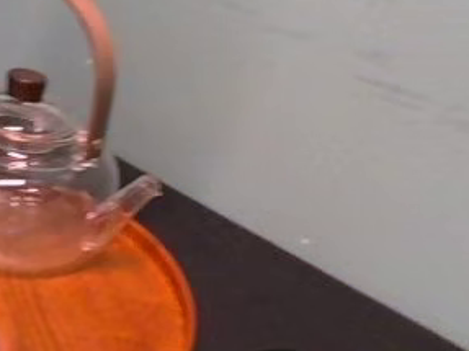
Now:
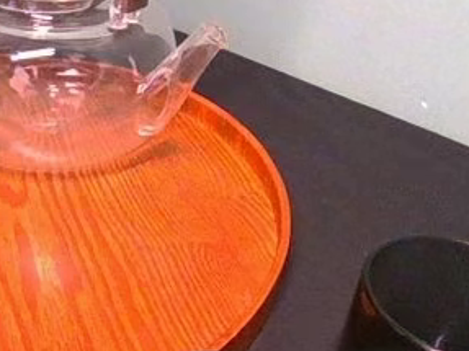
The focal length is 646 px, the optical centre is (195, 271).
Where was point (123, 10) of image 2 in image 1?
[83, 158]
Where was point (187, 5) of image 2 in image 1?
[128, 138]
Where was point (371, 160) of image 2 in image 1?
[260, 282]
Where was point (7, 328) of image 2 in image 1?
out of view
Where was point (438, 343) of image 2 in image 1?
out of view
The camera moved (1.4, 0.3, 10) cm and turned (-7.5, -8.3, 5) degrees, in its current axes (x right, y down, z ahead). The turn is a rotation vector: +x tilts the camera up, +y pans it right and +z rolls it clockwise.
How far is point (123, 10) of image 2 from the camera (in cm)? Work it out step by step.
Match in image 1: (83, 158)
Lens distortion: small
With the camera's turn undone = (83, 158) rotated by (7.5, 8.3, -5) degrees = (162, 77)
Shift in y = 77 - 10 = 67 px
Pixels from centre = 77 - 271 = -194 px
Depth = (focal length * move down - pixels from centre * move ahead) / shift = (646 * 0.3 - (-194) * 10) / 67 = (193.8 - (-1940)) / 67 = 2133.8 / 67 = 31.8 cm
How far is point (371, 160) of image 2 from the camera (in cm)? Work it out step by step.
Match in image 1: (260, 282)
Lens distortion: small
With the camera's turn undone = (260, 282) rotated by (7.5, 8.3, -5) degrees = (354, 186)
Shift in y = 186 - 160 = 26 px
Pixels from centre = 186 - 271 = -85 px
Depth = (focal length * move down - pixels from centre * move ahead) / shift = (646 * 0.3 - (-85) * 10) / 26 = (193.8 - (-850)) / 26 = 1043.8 / 26 = 40.1 cm
